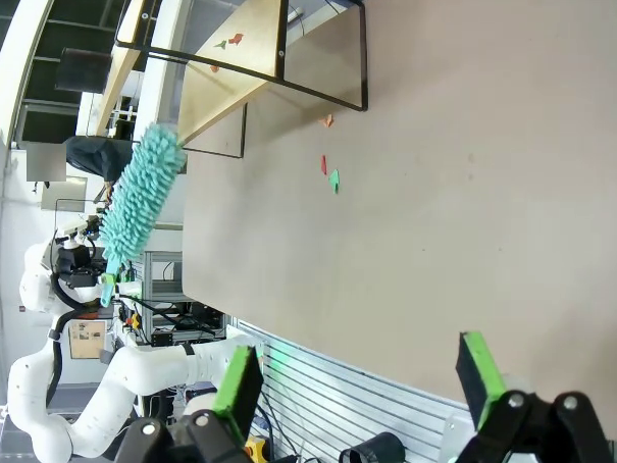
What distance separates the shelf seen at (x=228, y=51) from pixel (x=294, y=72)? Answer: 0.17 m
The shelf seen at (x=228, y=51) closer than 1 m to the lens? Return a boolean. Answer: true
Which of pixel (x=363, y=293) and pixel (x=445, y=56) is the camera farther from? Answer: pixel (x=363, y=293)
In the actual world, pixel (x=292, y=394) is how far from pixel (x=480, y=402)? Answer: 0.84 m
